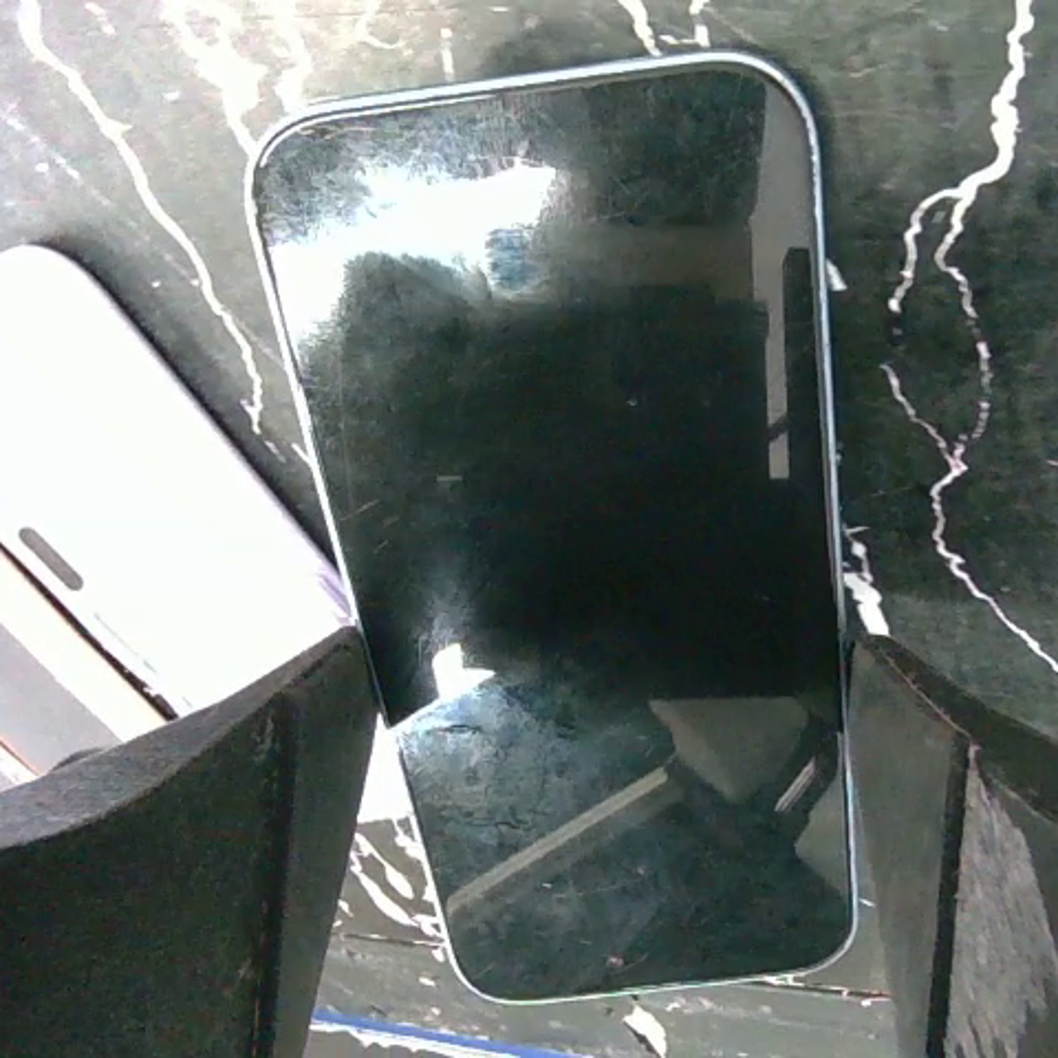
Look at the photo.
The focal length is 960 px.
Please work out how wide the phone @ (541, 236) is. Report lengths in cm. 7.1 cm.
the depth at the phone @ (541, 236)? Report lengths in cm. 12.0 cm.
